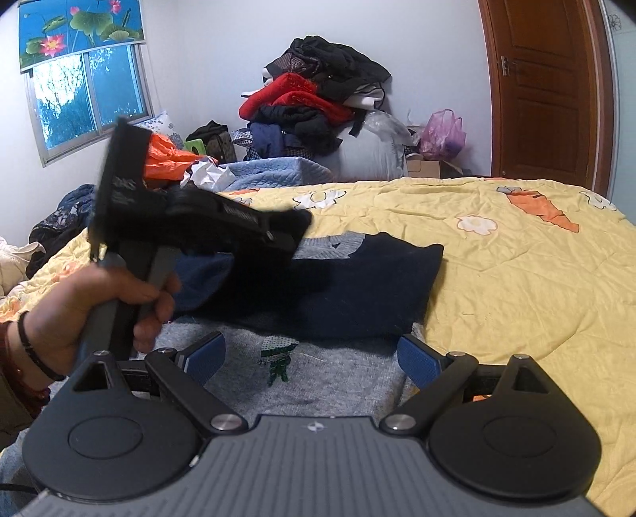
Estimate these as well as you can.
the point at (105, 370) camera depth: 7.0 cm
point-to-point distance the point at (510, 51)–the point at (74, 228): 250.4 cm
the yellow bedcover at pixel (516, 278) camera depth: 27.5 cm
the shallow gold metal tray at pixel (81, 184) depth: Not in frame
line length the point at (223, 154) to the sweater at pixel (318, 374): 275.6 cm
